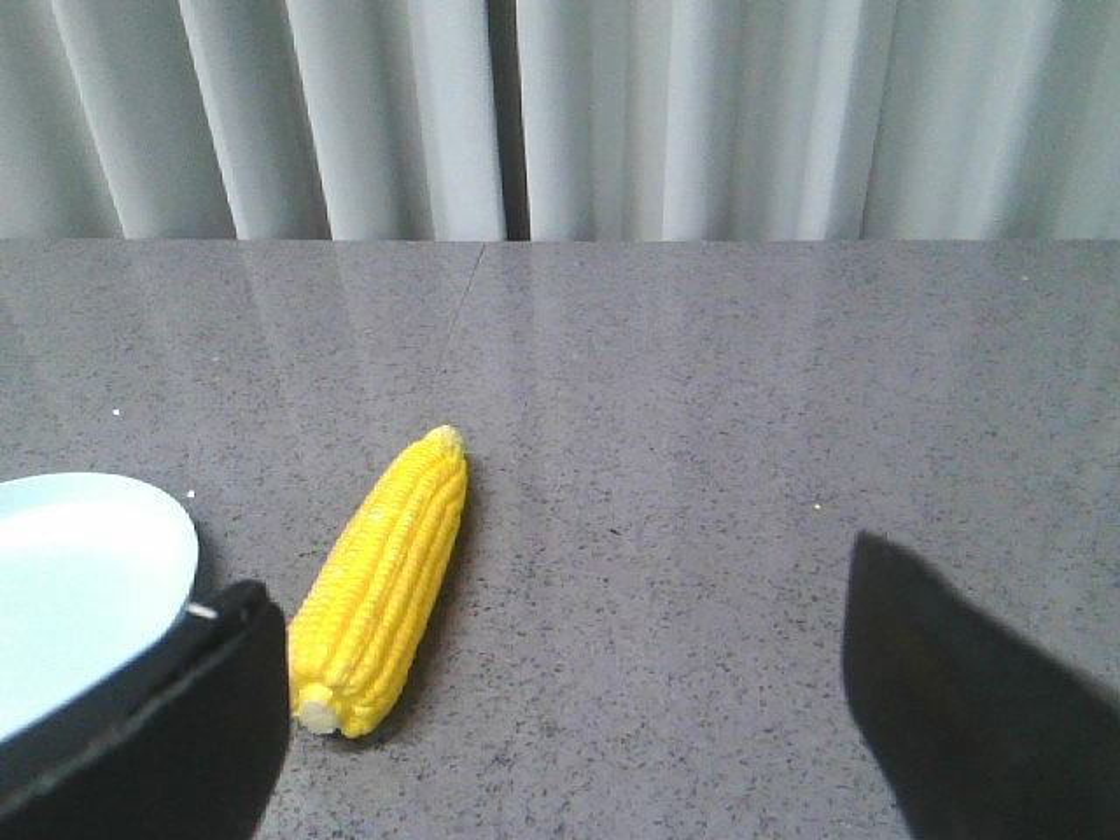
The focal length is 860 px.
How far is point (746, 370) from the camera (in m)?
0.562
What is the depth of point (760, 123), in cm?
69.4
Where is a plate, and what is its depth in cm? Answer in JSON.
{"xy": [98, 550], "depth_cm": 43.6}
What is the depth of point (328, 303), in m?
0.663
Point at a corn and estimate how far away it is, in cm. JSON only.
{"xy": [356, 630], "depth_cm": 33.1}
